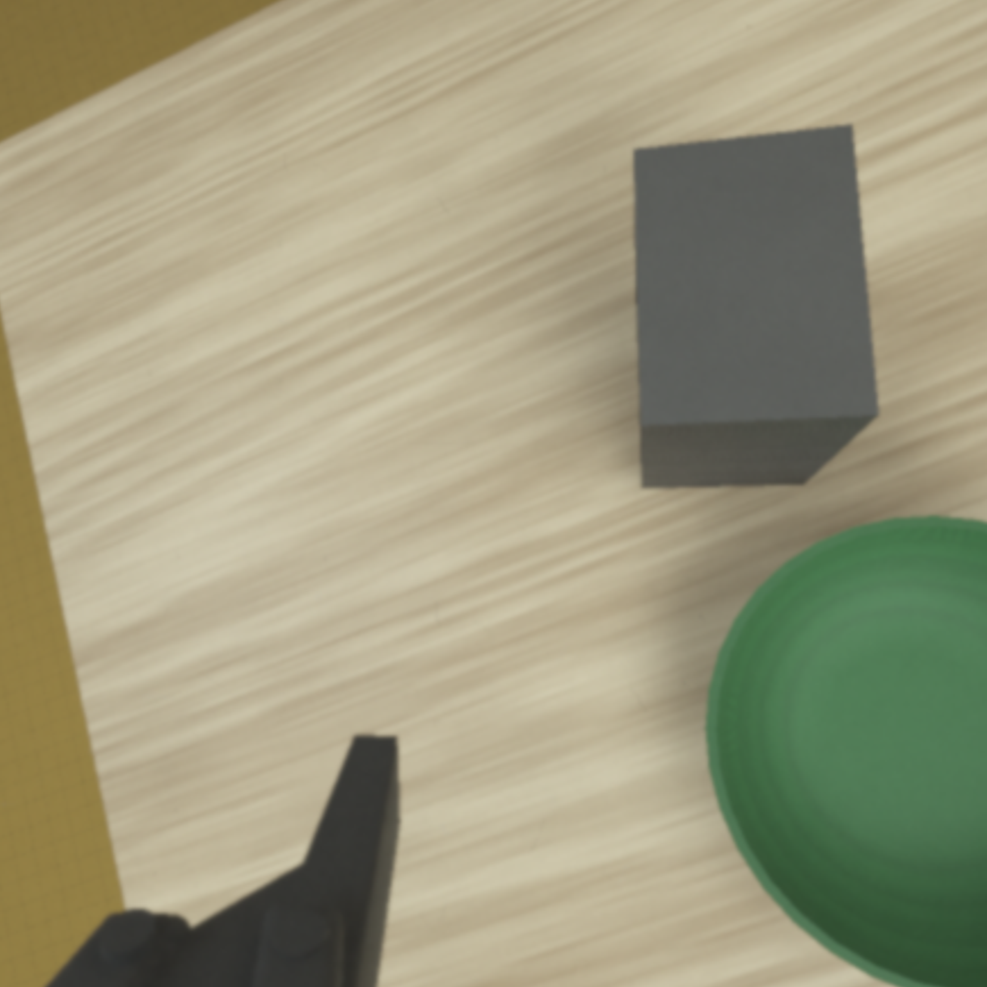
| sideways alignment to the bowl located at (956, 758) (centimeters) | 10 to the right |
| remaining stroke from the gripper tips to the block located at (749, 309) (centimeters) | 10 |
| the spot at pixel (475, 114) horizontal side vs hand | left |
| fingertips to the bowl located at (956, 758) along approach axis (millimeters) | 100 |
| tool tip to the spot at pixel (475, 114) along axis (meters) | 0.25 |
